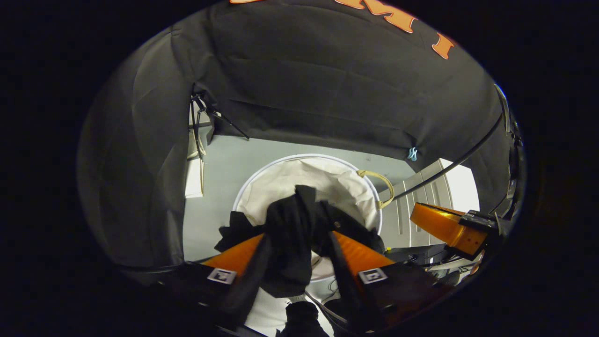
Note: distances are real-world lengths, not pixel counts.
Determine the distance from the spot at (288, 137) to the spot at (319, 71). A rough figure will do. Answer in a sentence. In the real scene, the spot at (288, 137) and the spot at (319, 71) are separated by 58 centimetres, point to point.
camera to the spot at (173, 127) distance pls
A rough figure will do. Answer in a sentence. From the look of it, the spot at (173, 127) is 55 centimetres from the camera.
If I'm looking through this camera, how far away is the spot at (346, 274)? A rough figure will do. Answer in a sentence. The spot at (346, 274) has a depth from the camera of 8 centimetres.
